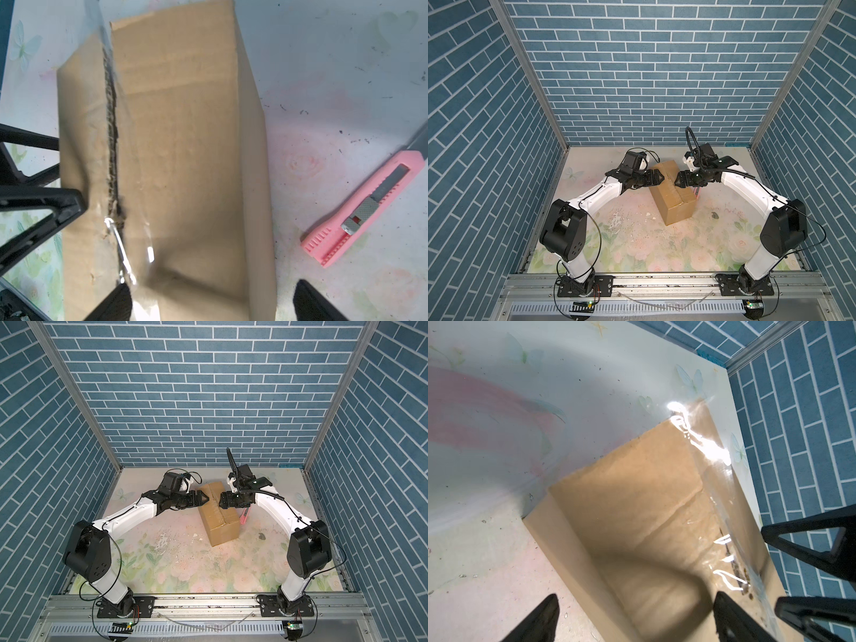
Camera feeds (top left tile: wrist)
Left or right of the claw is the pink knife at (372, 202)? -> From the hand's current position, the pink knife at (372, 202) is to the right.
